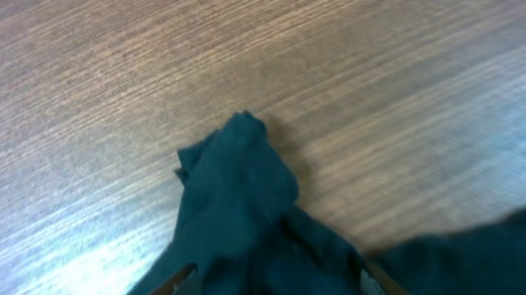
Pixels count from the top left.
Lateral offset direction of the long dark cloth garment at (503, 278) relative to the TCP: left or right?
right
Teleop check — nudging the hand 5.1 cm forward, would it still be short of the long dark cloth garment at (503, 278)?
nope
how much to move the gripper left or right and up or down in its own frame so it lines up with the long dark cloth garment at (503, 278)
right by 9.0 cm; down by 2.5 cm
